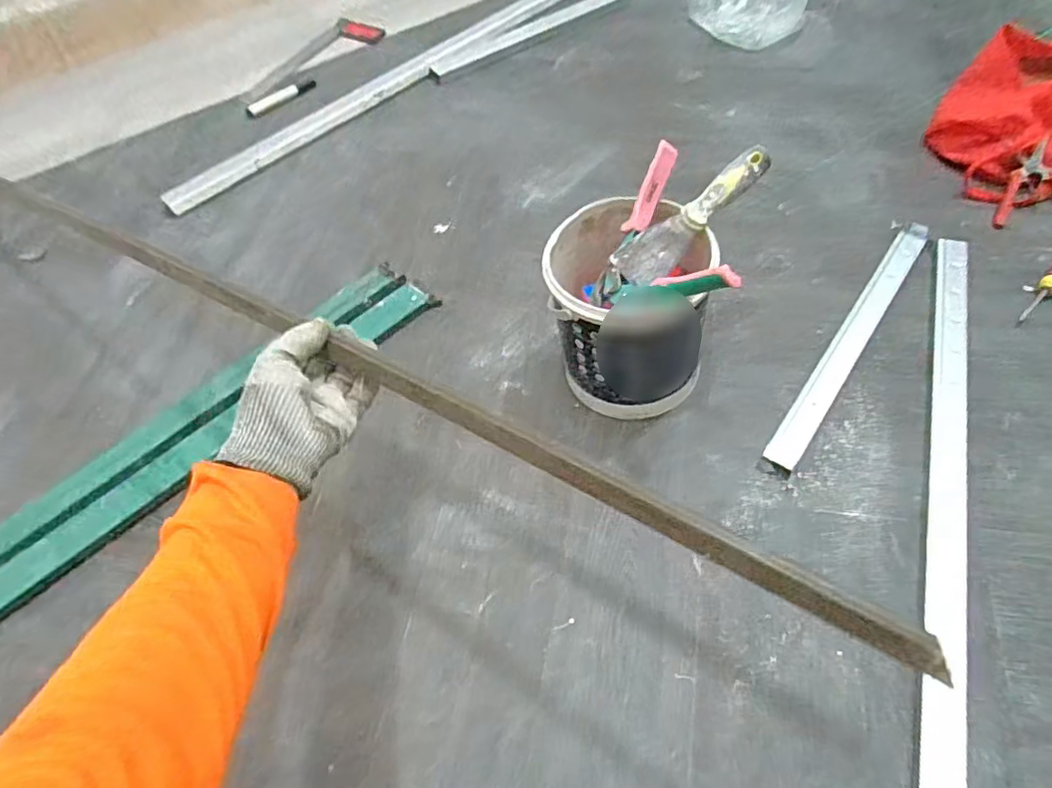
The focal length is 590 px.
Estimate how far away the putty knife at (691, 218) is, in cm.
63.0
